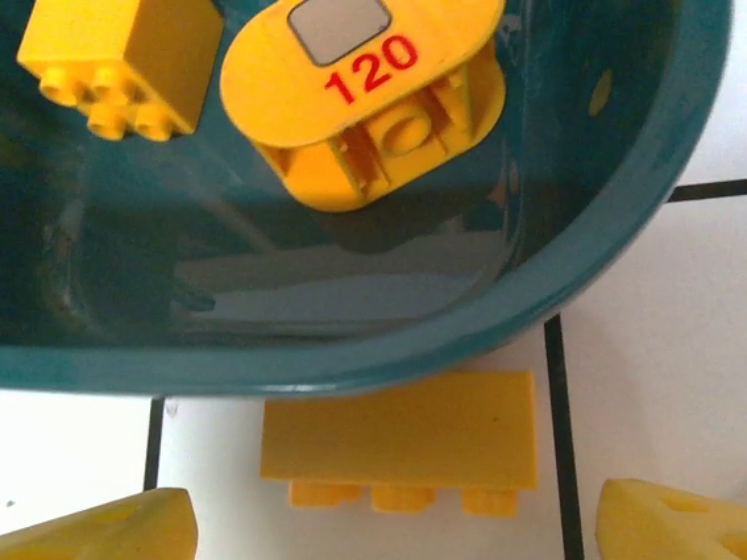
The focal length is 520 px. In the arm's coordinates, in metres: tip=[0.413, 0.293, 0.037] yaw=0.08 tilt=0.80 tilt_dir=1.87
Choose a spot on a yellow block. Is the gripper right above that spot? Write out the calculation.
Yellow block: pixel (119, 59)
Going straight down, the gripper lands at: (393, 513)
Error right in the image ≈ -0.060 m
Error up in the image ≈ 0.101 m
Image right, in the arm's axes = (cos(yaw), sin(yaw)) = (cos(0.08), sin(0.08)) = (0.997, 0.080)
Image up, in the arm's axes = (-sin(yaw), cos(yaw)) = (-0.080, 0.997)
Move = error right * image right + error up * image up = -0.060 * (0.997, 0.080) + 0.101 * (-0.080, 0.997) = (-0.068, 0.096) m
Goal = tip + move = (0.413, 0.293) + (-0.068, 0.096) = (0.345, 0.389) m
Distance to move = sqrt((-0.068)^2 + 0.096^2) = 0.118 m
Lined up (within 0.02 m)? 0.118 >= 0.02, so no
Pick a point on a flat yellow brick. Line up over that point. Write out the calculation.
Flat yellow brick: pixel (399, 446)
Going straight down, the gripper lands at: (393, 513)
Error right in the image ≈ 0.003 m
Error up in the image ≈ 0.011 m
Image right, in the arm's axes = (cos(yaw), sin(yaw)) = (cos(0.08), sin(0.08)) = (0.997, 0.080)
Image up, in the arm's axes = (-sin(yaw), cos(yaw)) = (-0.080, 0.997)
Move = error right * image right + error up * image up = 0.003 * (0.997, 0.080) + 0.011 * (-0.080, 0.997) = (0.002, 0.011) m
Goal = tip + move = (0.413, 0.293) + (0.002, 0.011) = (0.415, 0.304) m
Distance to move = sqrt(0.002^2 + 0.011^2) = 0.011 m
Lined up before the move (within 0.02 m)? 0.011 < 0.02, so yes
